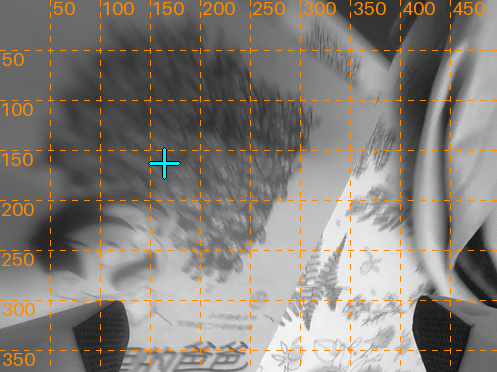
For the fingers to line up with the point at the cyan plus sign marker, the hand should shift 38mm to the left.
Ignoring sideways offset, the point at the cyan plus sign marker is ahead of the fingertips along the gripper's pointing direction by 40mm.
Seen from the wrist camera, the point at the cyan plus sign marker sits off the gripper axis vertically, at 32mm up.
